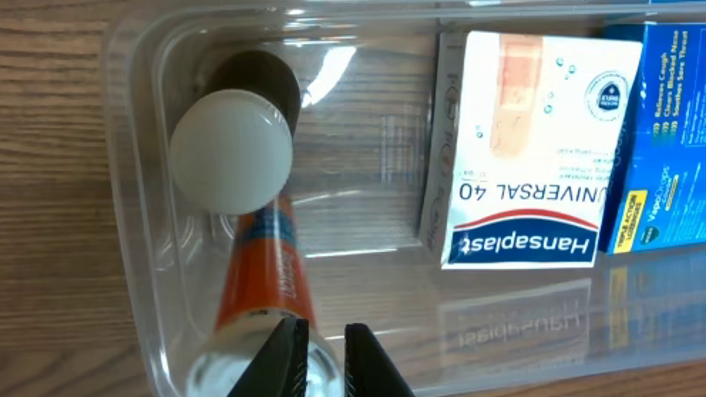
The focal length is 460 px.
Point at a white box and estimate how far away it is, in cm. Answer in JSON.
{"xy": [531, 90], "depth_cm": 19.5}
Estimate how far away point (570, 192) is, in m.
0.209
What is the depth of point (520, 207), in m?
0.209
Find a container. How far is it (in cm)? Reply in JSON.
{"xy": [478, 330], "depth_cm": 27.6}
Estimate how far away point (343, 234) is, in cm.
24.5
